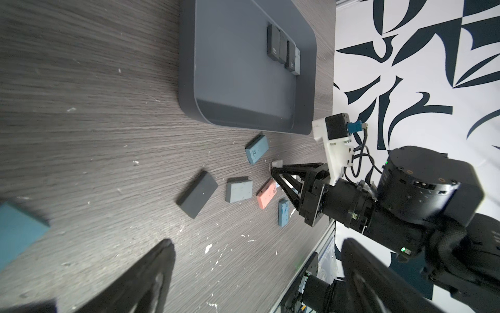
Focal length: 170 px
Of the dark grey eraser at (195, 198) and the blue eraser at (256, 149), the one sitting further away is the blue eraser.
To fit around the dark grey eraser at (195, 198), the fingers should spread 0.026m.
